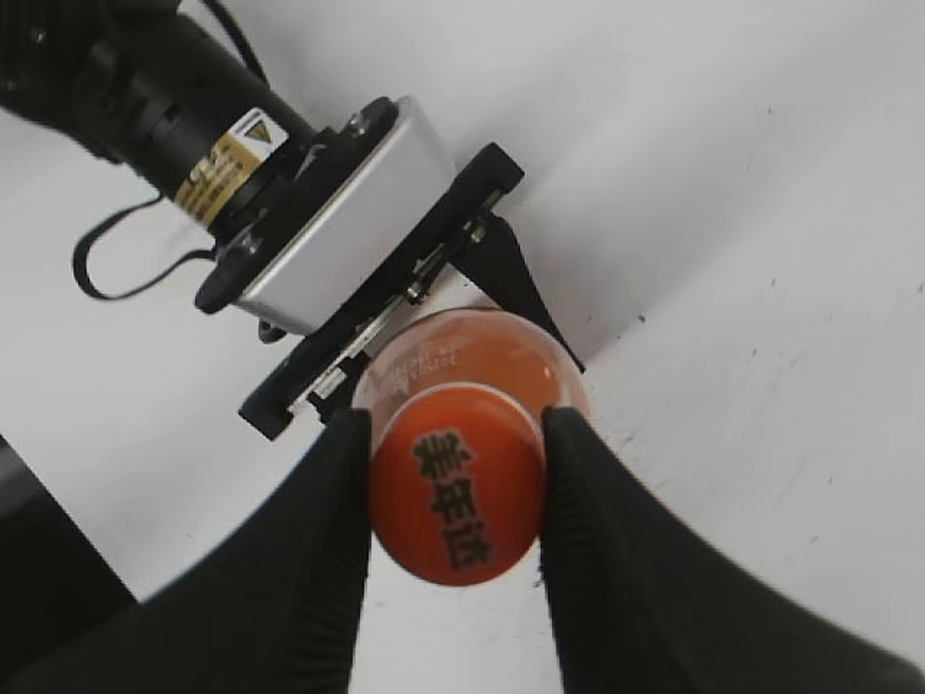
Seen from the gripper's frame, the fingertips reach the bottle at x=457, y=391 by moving 0.0 cm to the left, 1.3 cm up and 0.4 cm forward.
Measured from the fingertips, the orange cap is 0.9 cm away.
